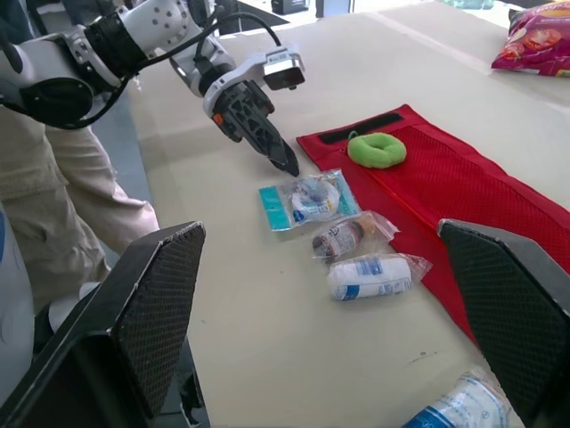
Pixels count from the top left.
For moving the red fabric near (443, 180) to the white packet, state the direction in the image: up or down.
down
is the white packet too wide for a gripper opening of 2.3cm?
yes
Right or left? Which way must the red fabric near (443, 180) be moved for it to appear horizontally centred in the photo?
left
